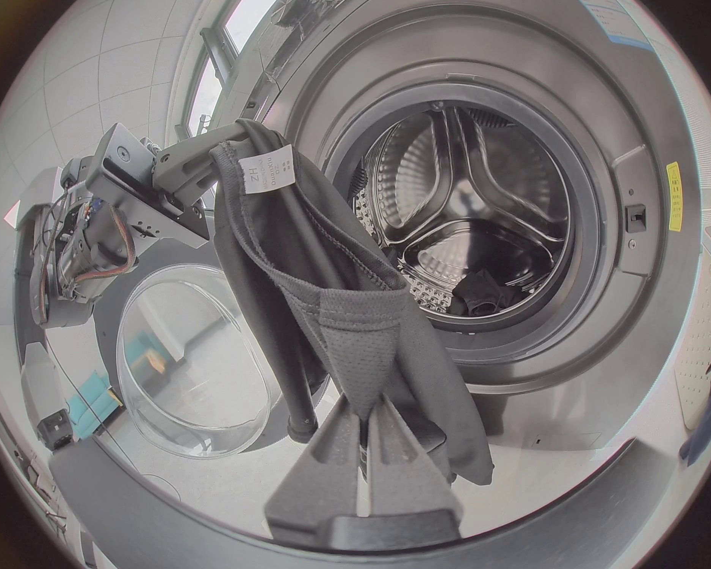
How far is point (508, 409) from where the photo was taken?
8.96 inches

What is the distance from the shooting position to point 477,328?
26.3 cm

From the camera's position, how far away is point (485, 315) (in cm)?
26.7

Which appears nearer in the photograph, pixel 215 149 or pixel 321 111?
pixel 215 149

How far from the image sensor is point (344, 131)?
17.1 centimetres

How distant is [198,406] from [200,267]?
258mm

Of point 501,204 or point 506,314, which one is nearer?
point 506,314

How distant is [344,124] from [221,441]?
1.690ft

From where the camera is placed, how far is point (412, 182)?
43.1 centimetres

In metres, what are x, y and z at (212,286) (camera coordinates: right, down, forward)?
(-0.200, 0.002, 0.238)

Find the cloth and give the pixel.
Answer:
[335, 295]

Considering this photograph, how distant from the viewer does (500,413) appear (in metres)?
0.242

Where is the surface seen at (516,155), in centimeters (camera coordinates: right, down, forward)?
(31.8, -25.7, 27.5)

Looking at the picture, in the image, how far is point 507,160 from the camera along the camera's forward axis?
28.9 centimetres

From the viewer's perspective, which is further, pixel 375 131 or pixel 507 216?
pixel 507 216

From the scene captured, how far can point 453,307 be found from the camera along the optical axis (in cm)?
35.0

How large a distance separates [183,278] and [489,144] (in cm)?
58.9

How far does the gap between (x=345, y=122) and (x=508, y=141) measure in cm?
35.1
